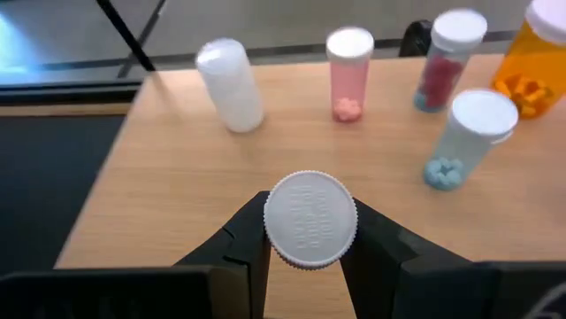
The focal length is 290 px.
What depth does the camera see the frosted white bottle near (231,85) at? 18.3 centimetres
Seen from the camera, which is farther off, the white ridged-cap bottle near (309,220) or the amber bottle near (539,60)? the amber bottle
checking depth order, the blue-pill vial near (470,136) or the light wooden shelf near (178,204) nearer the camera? the blue-pill vial
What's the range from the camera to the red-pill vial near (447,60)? 16.6 centimetres
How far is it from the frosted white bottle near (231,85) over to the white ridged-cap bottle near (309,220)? 13.9 centimetres
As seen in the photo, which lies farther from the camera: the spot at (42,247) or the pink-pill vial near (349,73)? the spot at (42,247)
